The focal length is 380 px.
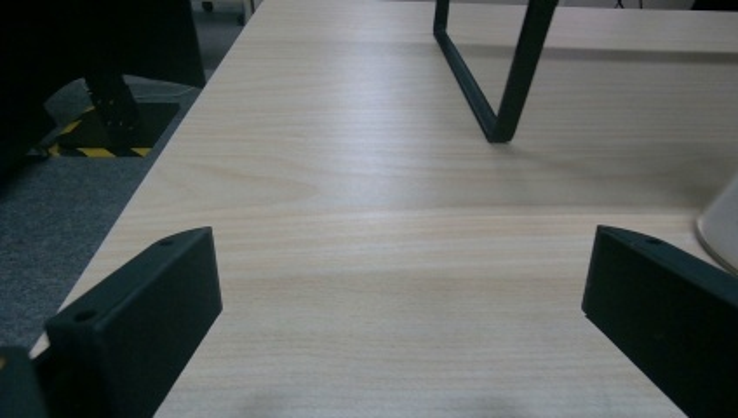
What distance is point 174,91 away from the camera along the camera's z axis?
1533 millimetres

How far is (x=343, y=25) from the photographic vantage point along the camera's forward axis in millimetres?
407

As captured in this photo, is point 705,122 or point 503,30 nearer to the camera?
point 705,122

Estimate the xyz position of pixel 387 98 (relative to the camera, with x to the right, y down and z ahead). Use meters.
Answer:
(0.014, -0.084, 0.287)

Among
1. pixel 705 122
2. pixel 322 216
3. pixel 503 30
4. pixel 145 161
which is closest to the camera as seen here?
pixel 322 216

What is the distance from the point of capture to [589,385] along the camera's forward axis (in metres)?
0.134

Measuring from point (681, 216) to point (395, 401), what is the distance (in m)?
0.184

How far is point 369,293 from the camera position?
6.31 inches

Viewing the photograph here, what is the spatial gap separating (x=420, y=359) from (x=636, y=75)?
33.8cm

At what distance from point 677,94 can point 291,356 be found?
1.179ft

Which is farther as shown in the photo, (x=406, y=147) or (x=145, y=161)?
(x=145, y=161)

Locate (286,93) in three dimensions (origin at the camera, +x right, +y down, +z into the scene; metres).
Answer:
(-0.063, -0.089, 0.290)

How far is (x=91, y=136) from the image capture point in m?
1.238

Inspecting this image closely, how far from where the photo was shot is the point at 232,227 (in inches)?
7.35

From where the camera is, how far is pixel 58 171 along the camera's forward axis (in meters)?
1.132

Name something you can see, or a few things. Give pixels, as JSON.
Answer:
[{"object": "stand", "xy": [524, 79]}]

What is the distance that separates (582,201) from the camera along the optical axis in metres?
0.208

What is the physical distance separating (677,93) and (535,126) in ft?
0.488
